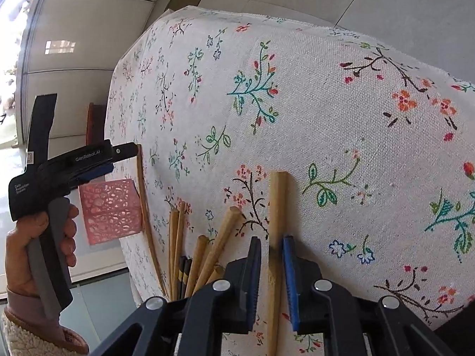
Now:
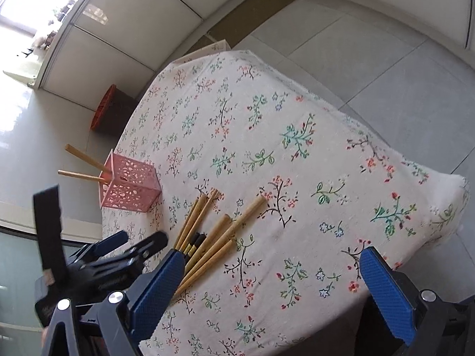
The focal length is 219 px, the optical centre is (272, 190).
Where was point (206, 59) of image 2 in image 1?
[143, 37]
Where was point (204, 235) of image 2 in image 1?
[190, 260]
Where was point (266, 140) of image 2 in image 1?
[213, 110]
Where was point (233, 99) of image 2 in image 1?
[169, 69]
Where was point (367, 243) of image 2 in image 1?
[421, 272]
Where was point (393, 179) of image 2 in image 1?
[459, 131]
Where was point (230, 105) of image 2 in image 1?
[169, 78]
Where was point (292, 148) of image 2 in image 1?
[249, 111]
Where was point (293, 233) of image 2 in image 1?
hidden
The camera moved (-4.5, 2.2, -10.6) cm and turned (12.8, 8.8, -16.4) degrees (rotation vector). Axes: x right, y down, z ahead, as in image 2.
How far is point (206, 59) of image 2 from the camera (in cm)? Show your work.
Match in image 1: (143, 37)
Lens distortion: too large to triangulate
Estimated depth ≈ 38.1 cm
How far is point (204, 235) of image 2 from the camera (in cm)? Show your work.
Match in image 1: (190, 260)
Lens distortion: too large to triangulate
Estimated depth ≈ 27.5 cm
